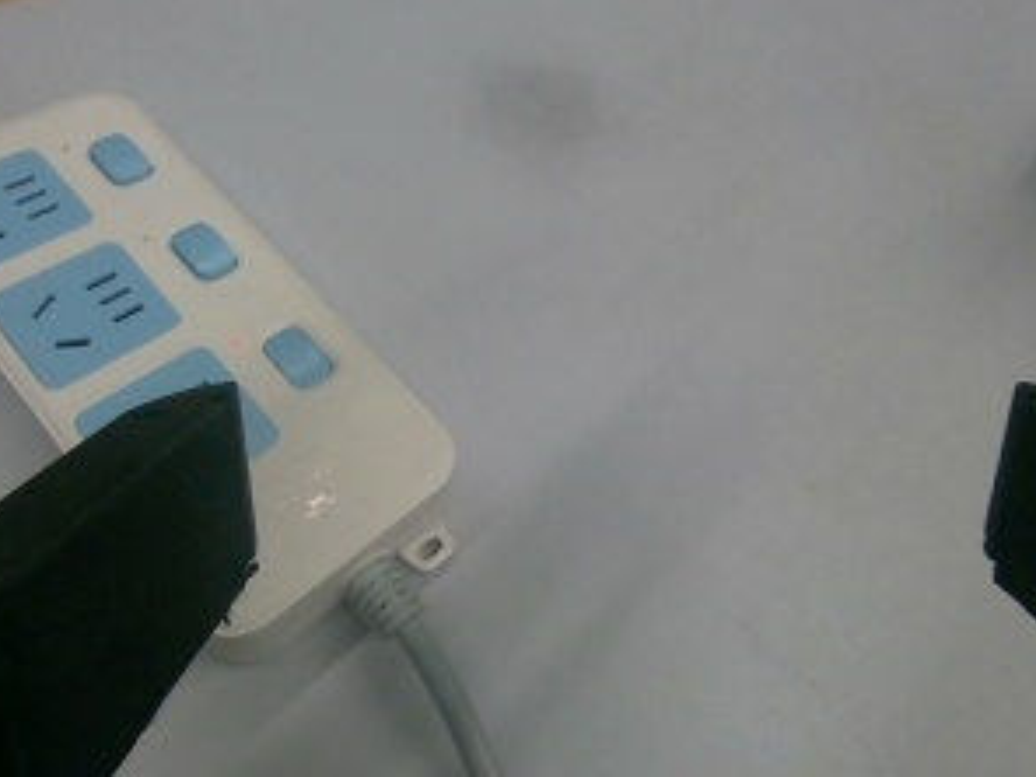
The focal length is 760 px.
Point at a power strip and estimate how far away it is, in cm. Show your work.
Pixel: (131, 299)
Endpoints: (61, 443), (289, 269)
Apparent size = sqrt((289 - 61)^2 + (443 - 269)^2) = 287 px
Physical size: about 6.9 cm
Depth = focal length * physical size / apparent size = 760 * 6.9 / 287 = 18.3 cm
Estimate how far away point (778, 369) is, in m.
0.260
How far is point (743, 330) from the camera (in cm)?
26.6
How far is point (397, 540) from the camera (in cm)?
18.6
